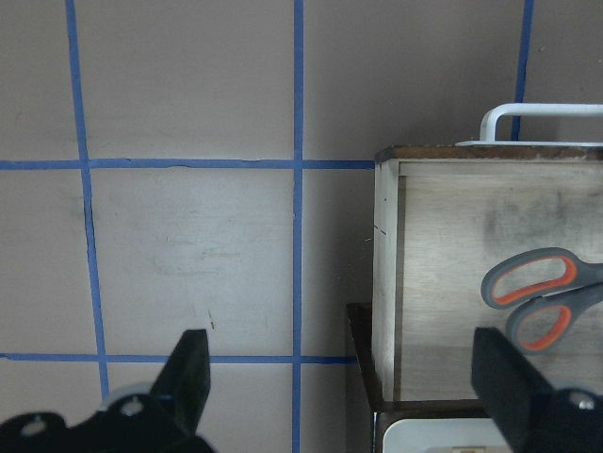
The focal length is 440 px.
depth at the spot at pixel x=494, y=177 (centimeters)	38
the spot at pixel x=214, y=159 depth estimate (centimeters)	49
estimated depth of the spot at pixel x=339, y=118 (centimeters)	48
farther target (the spot at pixel x=307, y=53, the spot at pixel x=503, y=258)	spot at pixel x=307, y=53
sensor-to-spot at pixel x=446, y=68 distance (centimeters)	47
